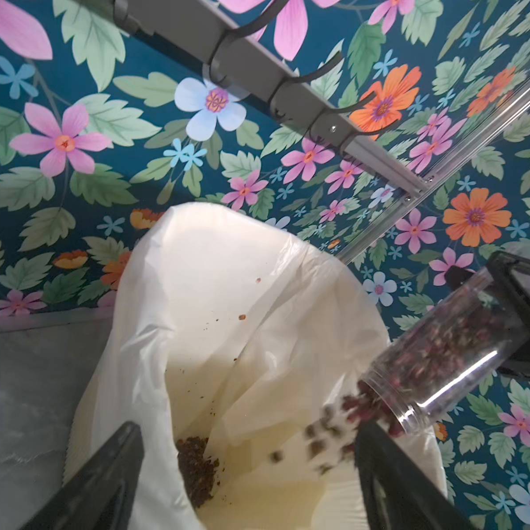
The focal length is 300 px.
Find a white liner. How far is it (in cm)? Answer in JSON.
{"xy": [212, 284], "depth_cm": 29.7}
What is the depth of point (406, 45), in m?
0.358
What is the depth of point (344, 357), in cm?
31.0
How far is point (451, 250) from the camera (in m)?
0.679
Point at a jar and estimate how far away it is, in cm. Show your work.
Pixel: (446, 353)
Endpoints: (387, 406), (504, 303)
Size in the image = √((504 − 387)² + (406 − 303)²) = 156 px
Physical size ≈ 10.6 cm
Depth = focal length × physical size / size in the image = 300 × 10.6 / 156 = 20.4 cm
